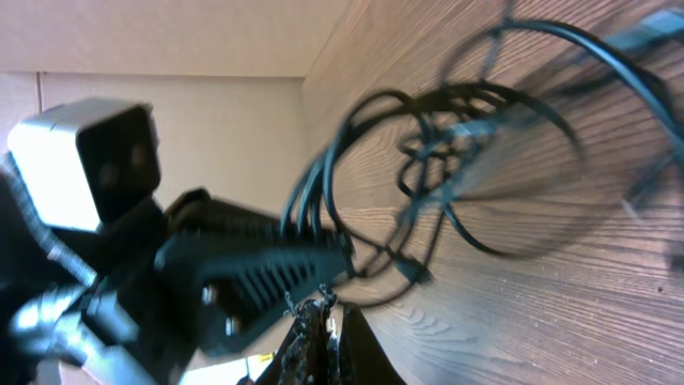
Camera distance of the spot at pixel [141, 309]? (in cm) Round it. 14 cm or so.
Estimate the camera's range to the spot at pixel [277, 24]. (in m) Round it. Depth: 0.69 m.
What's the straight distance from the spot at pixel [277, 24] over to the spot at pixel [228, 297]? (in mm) 654 mm or so.
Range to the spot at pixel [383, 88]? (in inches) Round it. Roughly 22 in from the viewpoint.
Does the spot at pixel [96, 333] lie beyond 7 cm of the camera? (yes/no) yes
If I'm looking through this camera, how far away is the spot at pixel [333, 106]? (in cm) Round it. Looks like 78 cm.
